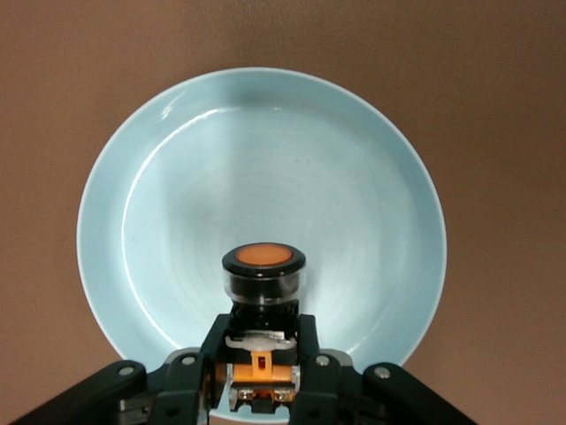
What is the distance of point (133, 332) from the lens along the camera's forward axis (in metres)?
0.187

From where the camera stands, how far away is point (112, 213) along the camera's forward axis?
6.95 inches

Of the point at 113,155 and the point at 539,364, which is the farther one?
the point at 539,364

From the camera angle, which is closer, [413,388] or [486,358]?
[413,388]

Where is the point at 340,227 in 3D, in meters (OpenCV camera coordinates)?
(0.028, 0.006, 0.178)

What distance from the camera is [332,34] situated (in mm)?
166

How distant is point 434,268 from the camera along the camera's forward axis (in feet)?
0.551

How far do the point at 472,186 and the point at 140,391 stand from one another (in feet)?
0.572

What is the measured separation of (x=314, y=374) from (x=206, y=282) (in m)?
0.095

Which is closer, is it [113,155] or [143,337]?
[113,155]

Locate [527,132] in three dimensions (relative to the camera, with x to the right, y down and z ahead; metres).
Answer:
(0.122, -0.042, 0.171)

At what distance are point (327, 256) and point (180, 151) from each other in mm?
92

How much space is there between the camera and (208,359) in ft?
0.398

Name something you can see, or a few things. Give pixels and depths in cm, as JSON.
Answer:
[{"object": "light blue plate", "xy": [178, 221], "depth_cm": 18.0}, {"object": "orange switch", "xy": [263, 275], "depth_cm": 12.8}]

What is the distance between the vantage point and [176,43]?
0.170m

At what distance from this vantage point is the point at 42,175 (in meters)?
0.186

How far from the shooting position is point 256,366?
0.132m

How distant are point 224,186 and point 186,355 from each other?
0.278ft
